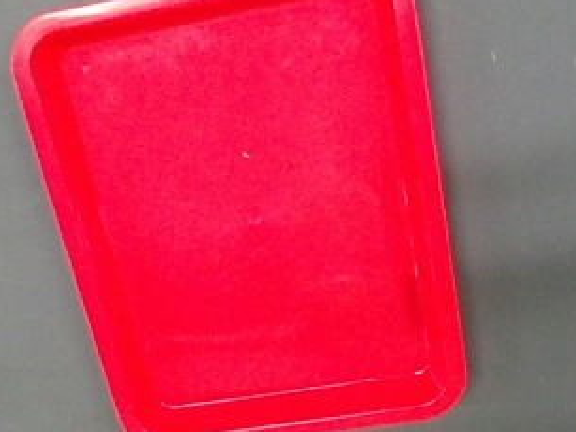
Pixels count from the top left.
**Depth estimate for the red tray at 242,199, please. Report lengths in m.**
Roughly 0.523 metres from the viewpoint.

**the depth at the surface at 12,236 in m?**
About 0.546 metres from the camera.

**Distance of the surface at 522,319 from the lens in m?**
Roughly 0.535 metres from the viewpoint.

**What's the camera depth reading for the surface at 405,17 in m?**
0.455 metres, roughly.

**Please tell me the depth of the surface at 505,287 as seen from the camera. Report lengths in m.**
0.529 metres or so.

